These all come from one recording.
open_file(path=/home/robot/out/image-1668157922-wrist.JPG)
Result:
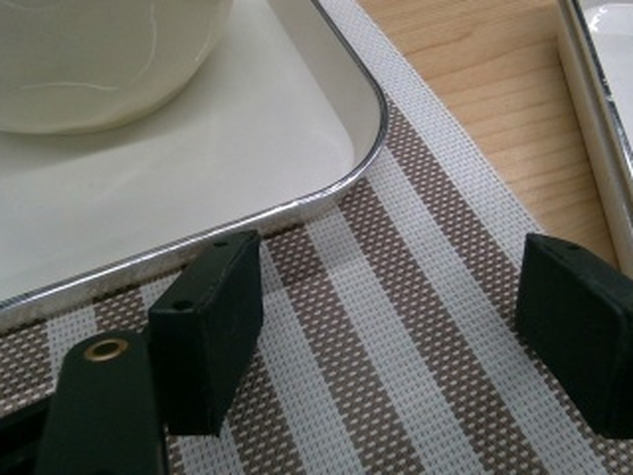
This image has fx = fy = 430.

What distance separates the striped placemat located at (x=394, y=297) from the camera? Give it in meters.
0.107
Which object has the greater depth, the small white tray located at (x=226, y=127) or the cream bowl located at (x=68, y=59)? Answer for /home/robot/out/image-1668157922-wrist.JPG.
small white tray
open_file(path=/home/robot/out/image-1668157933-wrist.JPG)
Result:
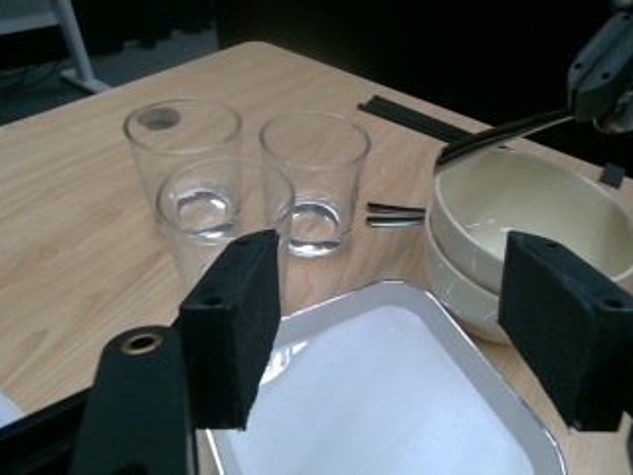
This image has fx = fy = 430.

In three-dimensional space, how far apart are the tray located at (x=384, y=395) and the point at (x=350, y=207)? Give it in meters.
0.129
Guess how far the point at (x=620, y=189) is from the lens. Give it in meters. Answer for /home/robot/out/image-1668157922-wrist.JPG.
0.096
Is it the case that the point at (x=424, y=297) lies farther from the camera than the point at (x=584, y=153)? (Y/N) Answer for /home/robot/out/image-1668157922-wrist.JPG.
N
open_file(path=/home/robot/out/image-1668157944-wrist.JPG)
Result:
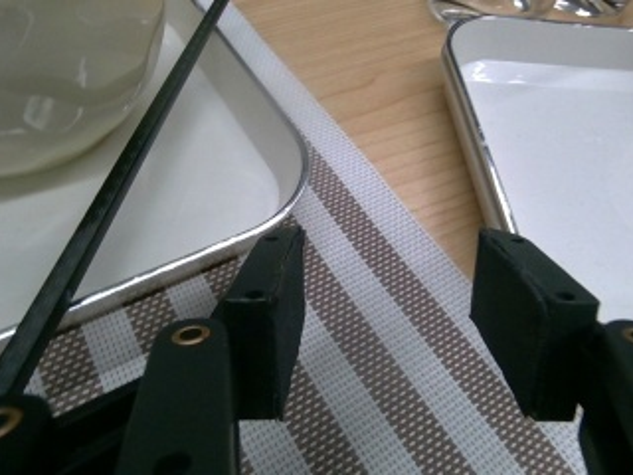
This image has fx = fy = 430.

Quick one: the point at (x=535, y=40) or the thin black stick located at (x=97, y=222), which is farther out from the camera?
point at (x=535, y=40)
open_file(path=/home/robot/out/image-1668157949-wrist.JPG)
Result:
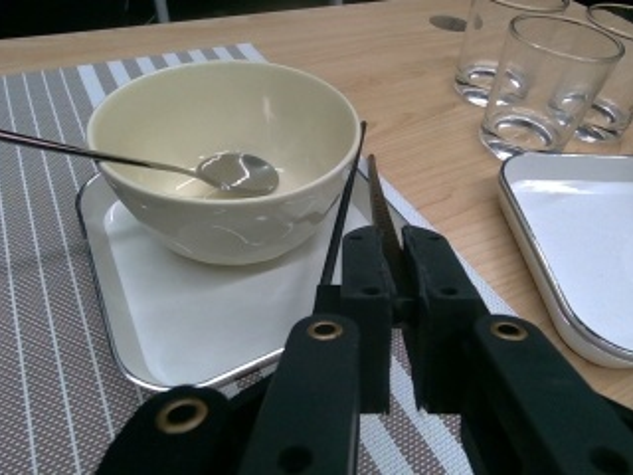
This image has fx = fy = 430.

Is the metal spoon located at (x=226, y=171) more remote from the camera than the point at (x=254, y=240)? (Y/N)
Y
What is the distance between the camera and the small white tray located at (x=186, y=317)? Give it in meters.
0.206
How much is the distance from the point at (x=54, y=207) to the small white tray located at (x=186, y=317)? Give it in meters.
0.116
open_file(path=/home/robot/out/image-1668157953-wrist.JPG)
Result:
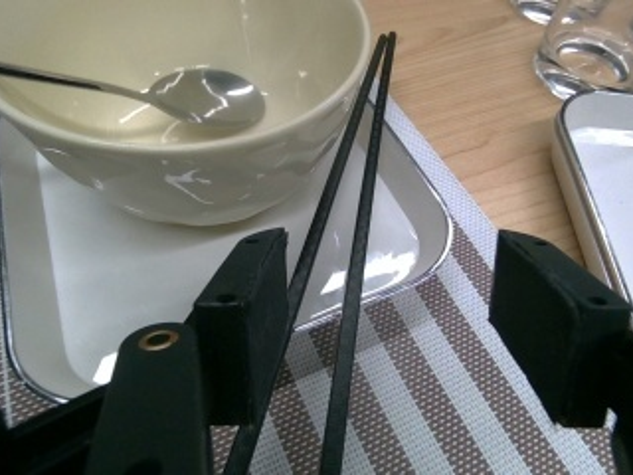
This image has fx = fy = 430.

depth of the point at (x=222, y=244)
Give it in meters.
0.173
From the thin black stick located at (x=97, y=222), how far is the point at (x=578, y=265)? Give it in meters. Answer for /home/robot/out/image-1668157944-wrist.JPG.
0.142
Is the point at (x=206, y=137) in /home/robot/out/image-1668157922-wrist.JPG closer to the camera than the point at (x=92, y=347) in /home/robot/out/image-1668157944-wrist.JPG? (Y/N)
N
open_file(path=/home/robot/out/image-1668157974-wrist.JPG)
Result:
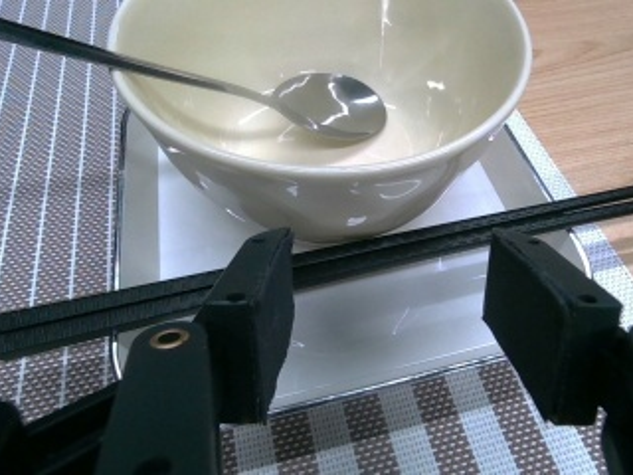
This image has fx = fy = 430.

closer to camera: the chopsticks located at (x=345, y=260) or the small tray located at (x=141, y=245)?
chopsticks
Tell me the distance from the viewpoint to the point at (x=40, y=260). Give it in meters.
0.168
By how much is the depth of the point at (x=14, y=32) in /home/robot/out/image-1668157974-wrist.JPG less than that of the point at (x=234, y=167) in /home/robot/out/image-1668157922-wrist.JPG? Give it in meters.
0.030
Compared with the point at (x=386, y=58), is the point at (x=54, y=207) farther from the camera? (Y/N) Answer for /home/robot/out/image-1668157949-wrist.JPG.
N
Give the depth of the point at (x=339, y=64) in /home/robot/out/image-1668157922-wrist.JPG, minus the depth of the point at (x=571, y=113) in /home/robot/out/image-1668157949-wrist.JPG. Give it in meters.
-0.139
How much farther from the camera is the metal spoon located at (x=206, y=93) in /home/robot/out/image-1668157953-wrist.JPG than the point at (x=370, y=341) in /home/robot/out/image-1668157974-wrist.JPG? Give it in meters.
0.042
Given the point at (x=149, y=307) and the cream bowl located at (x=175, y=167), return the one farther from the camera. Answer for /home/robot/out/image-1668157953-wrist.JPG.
point at (x=149, y=307)
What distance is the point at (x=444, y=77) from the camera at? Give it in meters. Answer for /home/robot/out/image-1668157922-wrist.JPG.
0.148
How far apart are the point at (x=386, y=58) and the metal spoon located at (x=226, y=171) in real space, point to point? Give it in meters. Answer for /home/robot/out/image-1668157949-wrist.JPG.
0.254
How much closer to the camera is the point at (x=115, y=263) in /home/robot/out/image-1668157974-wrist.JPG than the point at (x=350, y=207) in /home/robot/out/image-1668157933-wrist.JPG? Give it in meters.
0.163
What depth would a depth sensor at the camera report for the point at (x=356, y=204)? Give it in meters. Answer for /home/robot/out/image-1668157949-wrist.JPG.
0.262
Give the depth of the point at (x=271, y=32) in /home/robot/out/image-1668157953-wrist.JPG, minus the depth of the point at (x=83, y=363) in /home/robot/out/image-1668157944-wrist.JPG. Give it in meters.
0.076
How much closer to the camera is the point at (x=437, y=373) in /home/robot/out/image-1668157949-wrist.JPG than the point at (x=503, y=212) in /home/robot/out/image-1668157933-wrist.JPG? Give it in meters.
0.222
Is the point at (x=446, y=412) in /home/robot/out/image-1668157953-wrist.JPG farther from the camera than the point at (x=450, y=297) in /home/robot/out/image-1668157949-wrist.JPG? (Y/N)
Y
